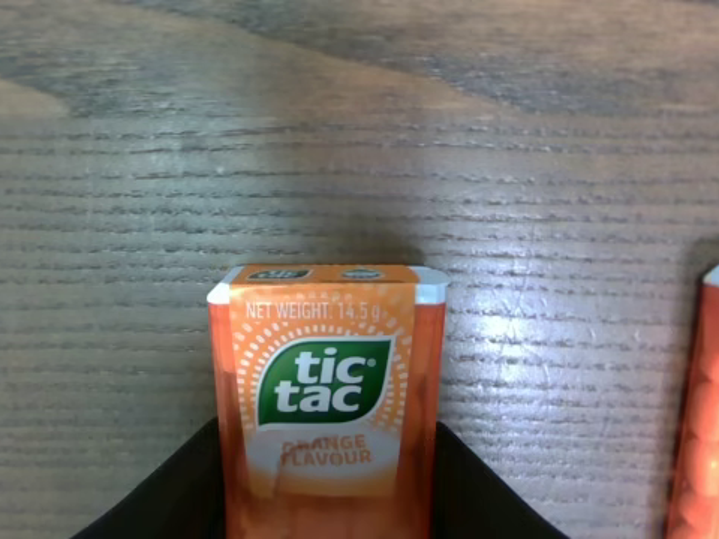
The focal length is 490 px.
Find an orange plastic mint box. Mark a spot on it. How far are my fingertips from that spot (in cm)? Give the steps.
Where the fingertips would meet: at (318, 450), depth ≈ 9.6 cm
Orange plastic mint box: at (325, 330), depth ≈ 7.4 cm
Ahead = object depth − fingertip depth = 7.4 − 9.6 = -2.2 cm
Right of the fingertips ≈ 0.1 cm
Down from the fingertips ≈ -2.7 cm
Straight-line distance = √(ahead² + right² + down²) = √((-2.2)² + 0.1² + (-2.7)²) = 3.5 cm
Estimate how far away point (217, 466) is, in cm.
8.6
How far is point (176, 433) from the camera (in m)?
0.10
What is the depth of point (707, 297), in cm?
8.9
